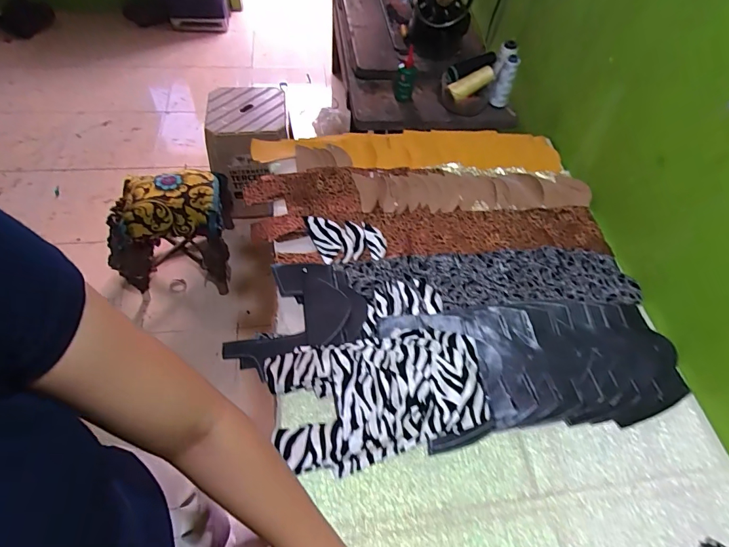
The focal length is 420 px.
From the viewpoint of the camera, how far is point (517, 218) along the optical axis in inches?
31.17

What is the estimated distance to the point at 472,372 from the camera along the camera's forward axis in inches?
23.23

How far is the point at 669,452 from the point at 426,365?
0.350 m

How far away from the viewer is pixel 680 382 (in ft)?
2.061

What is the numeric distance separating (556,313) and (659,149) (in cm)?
31.1

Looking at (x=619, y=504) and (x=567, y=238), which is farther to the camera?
(x=567, y=238)

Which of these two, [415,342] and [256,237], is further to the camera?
[256,237]

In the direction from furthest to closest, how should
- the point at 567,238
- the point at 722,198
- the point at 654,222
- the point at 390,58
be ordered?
the point at 390,58 → the point at 567,238 → the point at 654,222 → the point at 722,198

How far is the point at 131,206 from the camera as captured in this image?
50.28 inches

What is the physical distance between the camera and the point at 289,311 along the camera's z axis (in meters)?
0.657

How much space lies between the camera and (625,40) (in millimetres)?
726

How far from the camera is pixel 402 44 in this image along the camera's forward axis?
1.115 meters

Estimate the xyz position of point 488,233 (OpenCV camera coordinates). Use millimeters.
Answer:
(226, -74, 768)

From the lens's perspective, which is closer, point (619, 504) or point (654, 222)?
point (619, 504)

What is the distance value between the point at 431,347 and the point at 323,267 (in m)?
0.224

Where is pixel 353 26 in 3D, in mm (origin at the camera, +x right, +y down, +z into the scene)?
(-32, -735, 1252)

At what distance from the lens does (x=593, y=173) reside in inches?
33.28

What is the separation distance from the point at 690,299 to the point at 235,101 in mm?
1475

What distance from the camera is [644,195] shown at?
71.4 cm

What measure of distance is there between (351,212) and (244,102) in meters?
1.015

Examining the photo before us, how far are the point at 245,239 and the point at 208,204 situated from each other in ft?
1.103

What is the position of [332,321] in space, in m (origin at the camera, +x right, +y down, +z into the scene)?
(-0.049, 0.071, 0.632)

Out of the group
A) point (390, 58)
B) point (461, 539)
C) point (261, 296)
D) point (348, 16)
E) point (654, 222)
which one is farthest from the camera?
point (261, 296)
